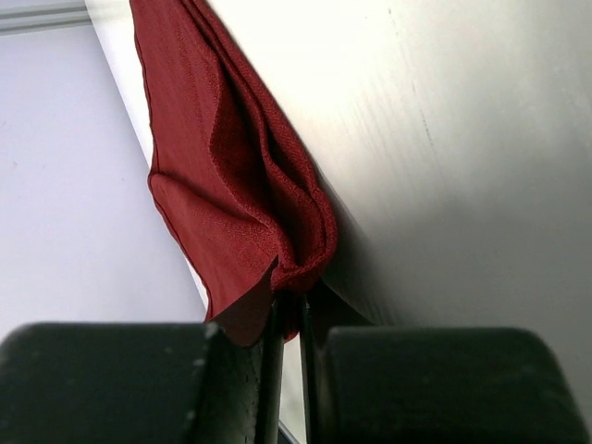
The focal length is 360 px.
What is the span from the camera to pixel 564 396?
1.22 inches

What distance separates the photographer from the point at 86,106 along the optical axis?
2.280 ft

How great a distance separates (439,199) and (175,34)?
0.16 metres

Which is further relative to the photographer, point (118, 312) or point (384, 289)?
point (118, 312)

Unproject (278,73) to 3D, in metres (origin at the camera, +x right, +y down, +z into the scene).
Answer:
(-0.006, -0.049, 0.120)

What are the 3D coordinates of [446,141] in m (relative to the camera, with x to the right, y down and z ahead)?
(0.029, -0.016, 0.070)

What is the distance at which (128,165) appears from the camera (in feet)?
2.32

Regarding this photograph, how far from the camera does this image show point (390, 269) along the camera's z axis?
0.10 metres

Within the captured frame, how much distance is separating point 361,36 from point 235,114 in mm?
70

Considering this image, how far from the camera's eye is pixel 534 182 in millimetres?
58

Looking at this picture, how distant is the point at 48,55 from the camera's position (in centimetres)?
68.3

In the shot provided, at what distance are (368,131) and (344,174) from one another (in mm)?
19

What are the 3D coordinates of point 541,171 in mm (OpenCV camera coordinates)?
(38, -8, 56)

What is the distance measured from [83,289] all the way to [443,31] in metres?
0.73

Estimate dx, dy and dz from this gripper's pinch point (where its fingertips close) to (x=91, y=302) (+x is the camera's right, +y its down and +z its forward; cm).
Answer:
(-37.2, 12.8, 50.2)

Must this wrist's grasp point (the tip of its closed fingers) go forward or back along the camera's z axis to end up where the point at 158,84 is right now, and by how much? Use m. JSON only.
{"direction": "forward", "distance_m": 0.093}

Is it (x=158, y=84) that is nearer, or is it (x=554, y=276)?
(x=554, y=276)

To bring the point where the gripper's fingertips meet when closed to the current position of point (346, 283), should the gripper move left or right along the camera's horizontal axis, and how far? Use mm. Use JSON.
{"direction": "right", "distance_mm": 20}

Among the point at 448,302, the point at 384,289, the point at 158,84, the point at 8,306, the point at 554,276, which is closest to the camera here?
the point at 554,276

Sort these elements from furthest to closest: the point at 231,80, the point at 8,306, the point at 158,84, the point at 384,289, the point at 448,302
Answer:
the point at 8,306, the point at 158,84, the point at 231,80, the point at 384,289, the point at 448,302

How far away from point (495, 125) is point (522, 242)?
0.070 ft

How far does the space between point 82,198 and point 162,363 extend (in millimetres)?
750

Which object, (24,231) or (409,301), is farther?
(24,231)

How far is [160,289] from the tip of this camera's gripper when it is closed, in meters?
0.62

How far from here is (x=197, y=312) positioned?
716mm

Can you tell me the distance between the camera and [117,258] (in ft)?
2.23

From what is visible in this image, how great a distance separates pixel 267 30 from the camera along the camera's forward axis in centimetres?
11.6
